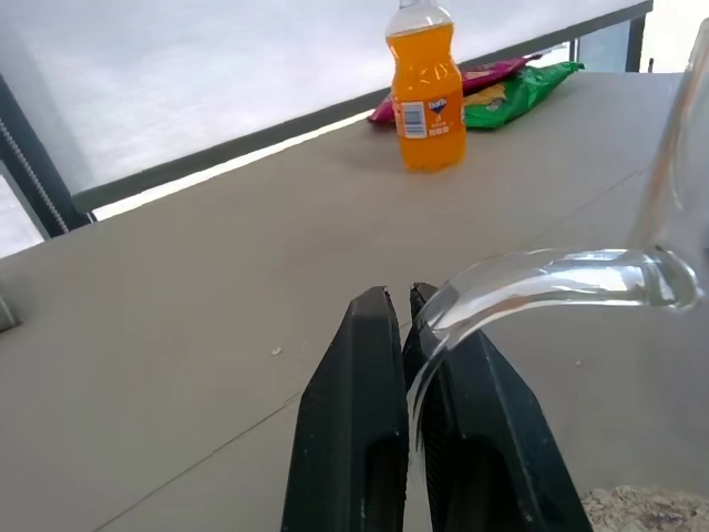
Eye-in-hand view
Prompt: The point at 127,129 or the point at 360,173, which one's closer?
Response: the point at 360,173

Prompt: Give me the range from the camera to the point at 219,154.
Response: 26.6 inches

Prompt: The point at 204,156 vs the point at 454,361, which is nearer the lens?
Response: the point at 454,361

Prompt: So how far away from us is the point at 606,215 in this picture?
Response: 10.6 inches

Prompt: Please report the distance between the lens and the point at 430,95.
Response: 14.1 inches

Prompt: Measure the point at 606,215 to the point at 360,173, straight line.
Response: 9.1 inches

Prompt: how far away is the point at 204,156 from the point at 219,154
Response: 0.9 inches

